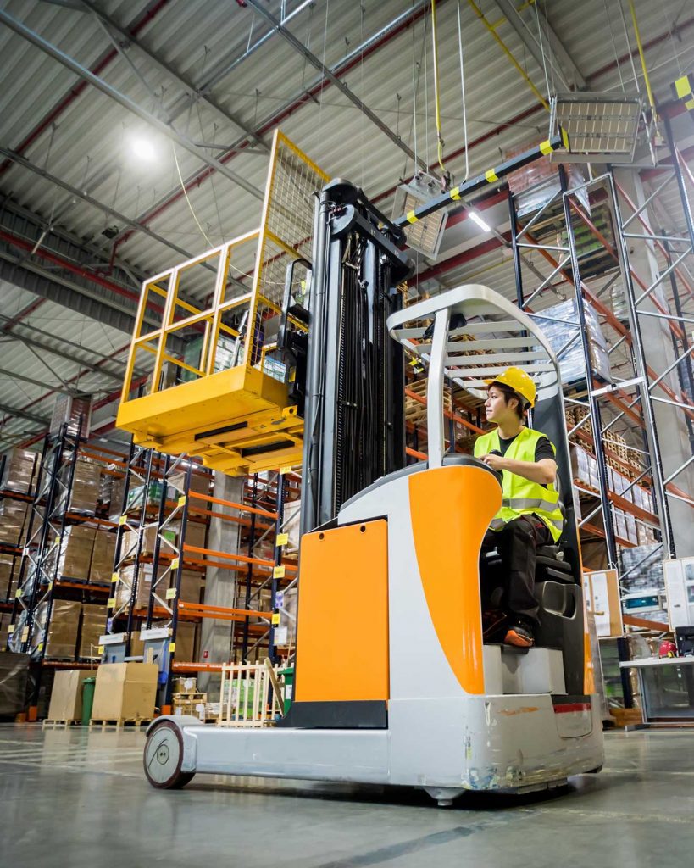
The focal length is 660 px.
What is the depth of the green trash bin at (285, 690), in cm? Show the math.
Edges: (286, 667), (286, 714)
Actual size ≈ 28.5 cm
Size in the image = 714 − 667 = 47 px
Depth = focal length × actual size / size in the image = 660 × 28.5 / 47 = 400.2 cm
